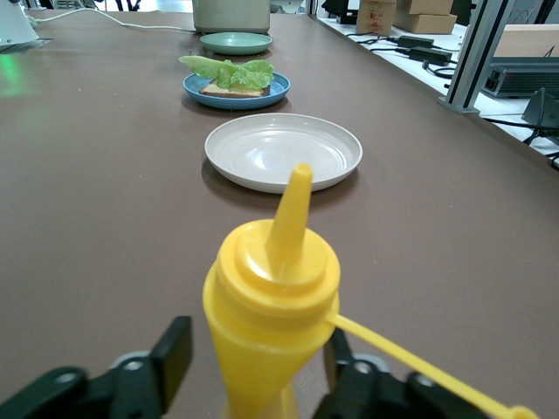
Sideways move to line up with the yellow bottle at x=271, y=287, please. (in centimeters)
0.7 cm to the right
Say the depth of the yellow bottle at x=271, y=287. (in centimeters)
9.0 cm
